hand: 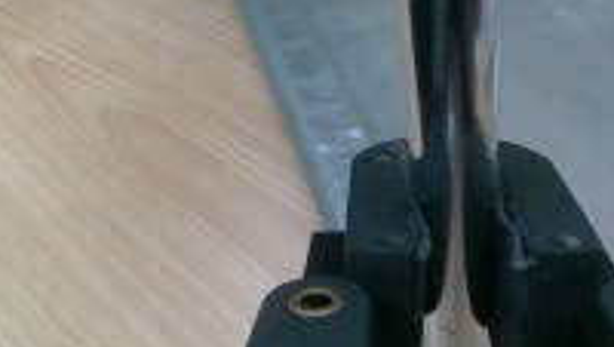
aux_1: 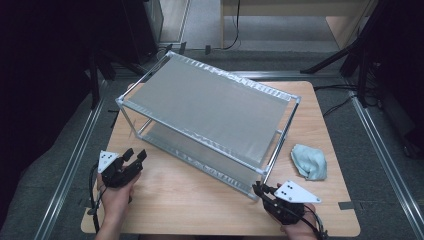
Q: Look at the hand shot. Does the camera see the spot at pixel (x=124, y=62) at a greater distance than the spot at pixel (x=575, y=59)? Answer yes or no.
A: yes
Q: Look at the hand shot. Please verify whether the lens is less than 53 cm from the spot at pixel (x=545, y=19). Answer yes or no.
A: yes
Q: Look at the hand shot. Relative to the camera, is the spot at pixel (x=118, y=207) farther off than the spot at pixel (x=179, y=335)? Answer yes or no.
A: yes
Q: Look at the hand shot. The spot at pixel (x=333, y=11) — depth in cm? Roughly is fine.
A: roughly 30 cm
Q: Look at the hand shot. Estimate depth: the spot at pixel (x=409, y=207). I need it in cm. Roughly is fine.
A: roughly 8 cm
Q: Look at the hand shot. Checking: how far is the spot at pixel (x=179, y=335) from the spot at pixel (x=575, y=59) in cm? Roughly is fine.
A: roughly 18 cm
